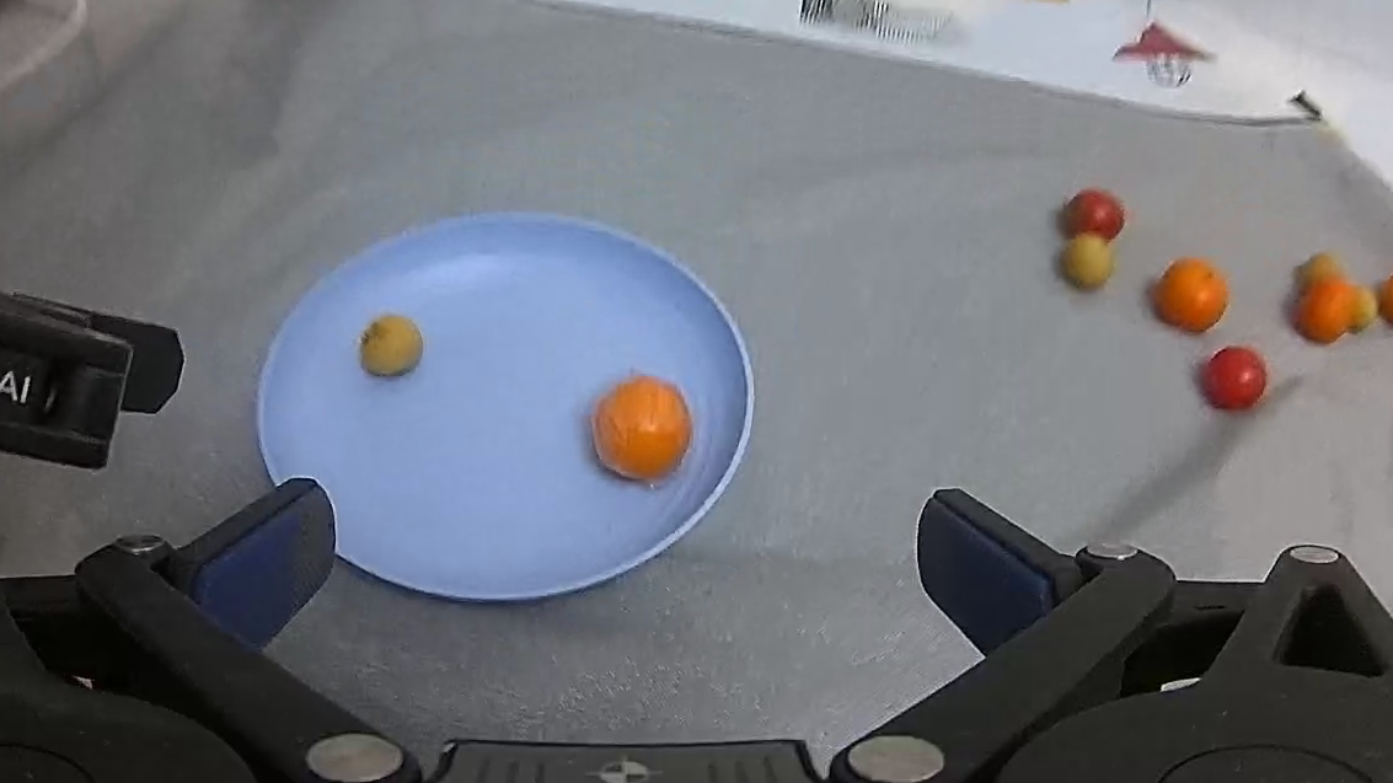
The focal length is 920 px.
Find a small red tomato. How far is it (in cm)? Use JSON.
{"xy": [1233, 375], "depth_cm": 35.9}
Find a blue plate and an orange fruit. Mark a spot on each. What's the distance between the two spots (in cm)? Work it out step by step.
Blue plate: pixel (461, 475), depth ~ 34.3 cm
Orange fruit: pixel (646, 414), depth ~ 33.3 cm
Gap across the image ~ 7.5 cm
Depth gap = 34.3 - 33.3 = 1.0 cm
Total distance = sqrt(gap across the image**2 + depth gap**2) = sqrt(7.5**2 + 1.0**2) = 7.6 cm
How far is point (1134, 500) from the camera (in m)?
0.324
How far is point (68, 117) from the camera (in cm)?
36.4
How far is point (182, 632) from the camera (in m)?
0.071
